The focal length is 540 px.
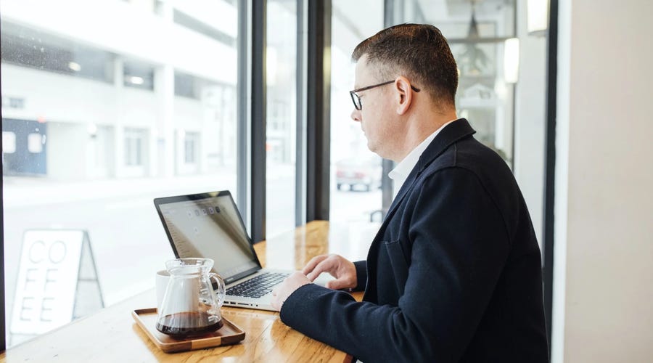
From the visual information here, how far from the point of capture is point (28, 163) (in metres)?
1.30

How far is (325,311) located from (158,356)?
334 millimetres

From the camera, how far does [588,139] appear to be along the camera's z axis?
2402 mm

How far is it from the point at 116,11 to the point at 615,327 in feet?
7.90

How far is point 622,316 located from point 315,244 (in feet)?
4.66

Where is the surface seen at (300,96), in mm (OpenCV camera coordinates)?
(-159, -520, 3309)

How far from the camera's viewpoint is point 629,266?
2.40 metres

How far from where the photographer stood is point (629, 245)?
2396mm

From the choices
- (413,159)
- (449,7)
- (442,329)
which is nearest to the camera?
(442,329)

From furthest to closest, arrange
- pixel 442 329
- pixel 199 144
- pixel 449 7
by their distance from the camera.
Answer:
pixel 449 7, pixel 199 144, pixel 442 329

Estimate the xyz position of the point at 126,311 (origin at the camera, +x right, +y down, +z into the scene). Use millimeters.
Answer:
(-492, 320, 1322)

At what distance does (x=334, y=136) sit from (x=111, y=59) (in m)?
2.16

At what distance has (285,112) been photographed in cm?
303

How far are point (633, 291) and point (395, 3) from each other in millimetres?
2365

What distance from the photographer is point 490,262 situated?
3.11 feet

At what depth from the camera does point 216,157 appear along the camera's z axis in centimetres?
227

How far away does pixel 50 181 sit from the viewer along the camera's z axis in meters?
1.38

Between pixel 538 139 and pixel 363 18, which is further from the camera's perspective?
pixel 363 18

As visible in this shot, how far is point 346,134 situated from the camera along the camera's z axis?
146 inches

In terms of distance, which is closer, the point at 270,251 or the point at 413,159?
the point at 413,159

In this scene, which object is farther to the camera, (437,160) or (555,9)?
(555,9)

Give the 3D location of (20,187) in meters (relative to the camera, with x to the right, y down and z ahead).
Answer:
(-0.72, 0.01, 1.27)

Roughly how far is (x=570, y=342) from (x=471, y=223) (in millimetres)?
1917
